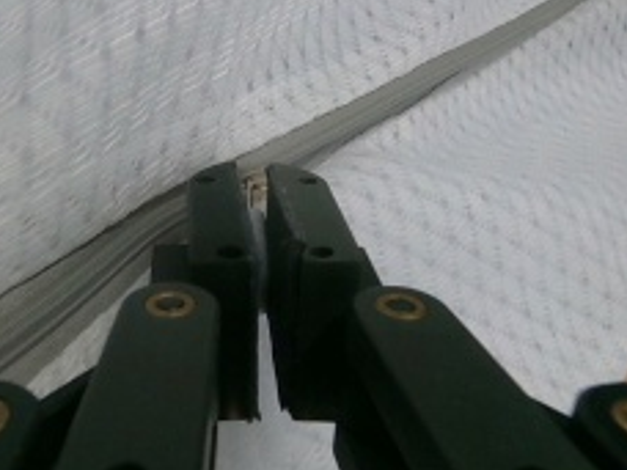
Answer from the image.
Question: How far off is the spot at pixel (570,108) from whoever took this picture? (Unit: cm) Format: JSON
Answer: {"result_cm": 20.8}

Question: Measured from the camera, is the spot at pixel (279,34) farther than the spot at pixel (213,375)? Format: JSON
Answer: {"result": true}

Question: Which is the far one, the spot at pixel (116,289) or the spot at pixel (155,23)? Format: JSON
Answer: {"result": "spot at pixel (155,23)"}

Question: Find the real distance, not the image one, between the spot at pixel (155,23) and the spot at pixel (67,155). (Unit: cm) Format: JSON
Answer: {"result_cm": 3.9}

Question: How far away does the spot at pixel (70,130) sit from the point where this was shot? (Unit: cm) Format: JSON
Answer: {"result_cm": 11.2}

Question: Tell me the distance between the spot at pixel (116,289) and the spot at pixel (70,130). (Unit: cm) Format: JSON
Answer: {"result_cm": 3.6}

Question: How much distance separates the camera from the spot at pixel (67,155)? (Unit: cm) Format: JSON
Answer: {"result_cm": 11.1}

